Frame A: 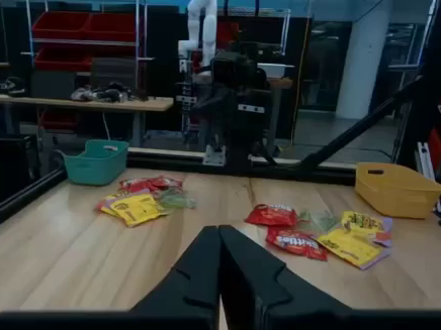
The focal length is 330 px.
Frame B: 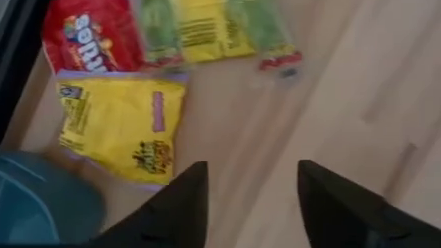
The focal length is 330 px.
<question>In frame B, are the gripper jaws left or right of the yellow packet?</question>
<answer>Right</answer>
